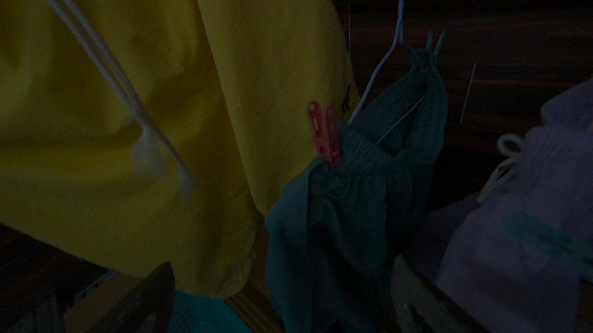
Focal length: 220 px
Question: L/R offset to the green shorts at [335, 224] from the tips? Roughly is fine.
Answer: right: 5 cm

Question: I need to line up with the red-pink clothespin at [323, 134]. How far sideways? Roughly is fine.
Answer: right: 4 cm

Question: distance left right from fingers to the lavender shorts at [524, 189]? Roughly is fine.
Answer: right: 15 cm

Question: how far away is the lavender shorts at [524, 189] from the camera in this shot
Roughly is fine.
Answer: roughly 13 cm

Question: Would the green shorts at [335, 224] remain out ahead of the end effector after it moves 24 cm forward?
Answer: no

